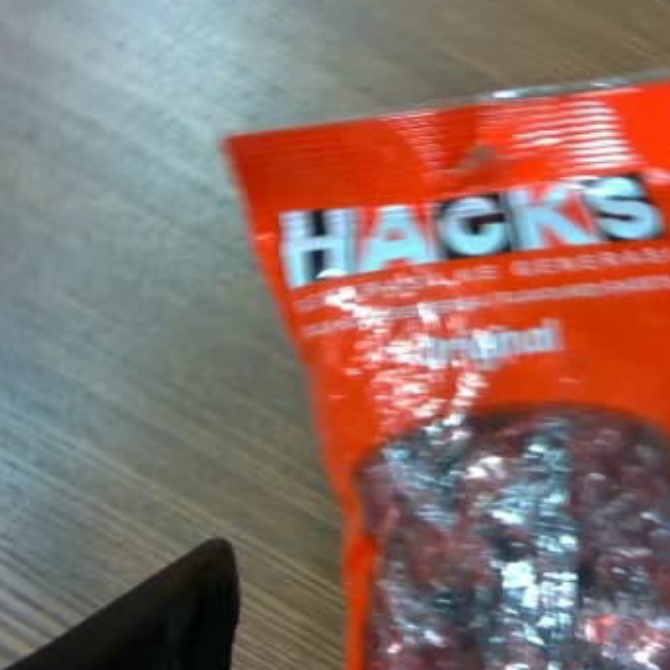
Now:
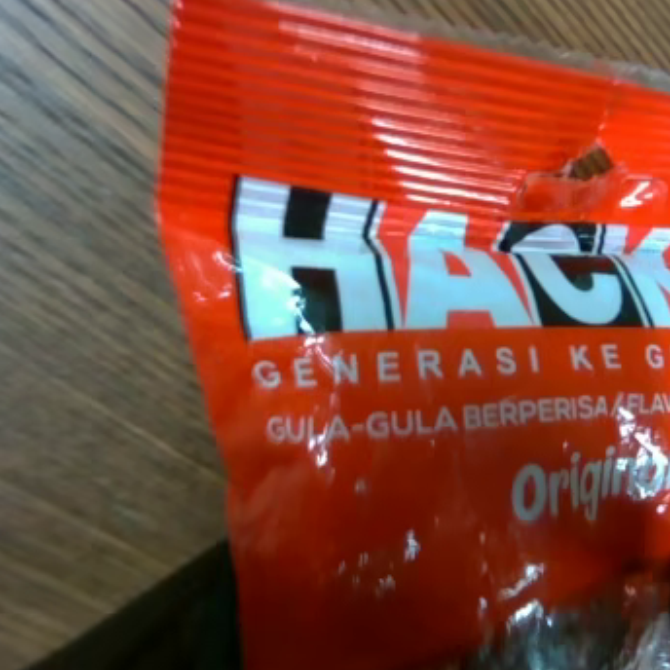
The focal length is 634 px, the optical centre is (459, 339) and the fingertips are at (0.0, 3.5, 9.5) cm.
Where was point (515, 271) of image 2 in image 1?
[430, 232]
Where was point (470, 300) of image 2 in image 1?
[398, 252]
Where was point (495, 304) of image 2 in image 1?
[414, 252]
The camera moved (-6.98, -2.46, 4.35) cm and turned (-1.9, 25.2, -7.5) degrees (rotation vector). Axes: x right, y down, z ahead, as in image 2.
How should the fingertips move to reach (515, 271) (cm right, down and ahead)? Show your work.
Same point in image 1: (430, 232)
Lens distortion: small
Corrected for the turn = (430, 232) rotated by (1.9, -25.2, 7.5) degrees = (143, 172)
Shift in x = 143 − 515 = -372 px
Pixels from centre = 143 − 459 = -316 px
Depth = (focal length × move right − pixels from centre × move ahead) / shift = (634 × (-6.98) − (-316) × 4.35) / (-372) = (-4425.32 − (-1374.6)) / (-372) = -3050.72 / (-372) = 8.2 cm
Right of the camera = (x − centre x) × depth / focal length = (515 − 459) × 8.2 / 634 = 0.7 cm
Down from the camera = (y − centre y) × depth / focal length = (271 − 339) × 8.2 / 634 = -0.9 cm
From the fingertips = (right, down, depth) − fingertips = (0.7, -0.9, 8.2) − (0.0, 3.5, 9.5) = (0.7, -4.4, -1.3) cm
Between the fingers? no
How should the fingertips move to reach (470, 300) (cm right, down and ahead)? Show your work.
Same point in image 1: (398, 252)
Lens distortion: small
Corrected for the turn = (398, 252) rotated by (1.9, -25.2, 7.5) degrees = (99, 186)
Shift in x = 99 − 470 = -371 px
Pixels from centre = 99 − 459 = -360 px
Depth = (focal length × move right − pixels from centre × move ahead) / shift = (634 × (-6.98) − (-360) × 4.35) / (-371) = (-4425.32 − (-1566)) / (-371) = -2859.32 / (-371) = 7.7 cm
Right of the camera = (x − centre x) × depth / focal length = (470 − 459) × 7.7 / 634 = 0.1 cm
Down from the camera = (y − centre y) × depth / focal length = (300 − 339) × 7.7 / 634 = -0.5 cm
From the fingertips = (right, down, depth) − fingertips = (0.1, -0.5, 7.7) − (0.0, 3.5, 9.5) = (0.1, -4.0, -1.8) cm
Between the fingers? no
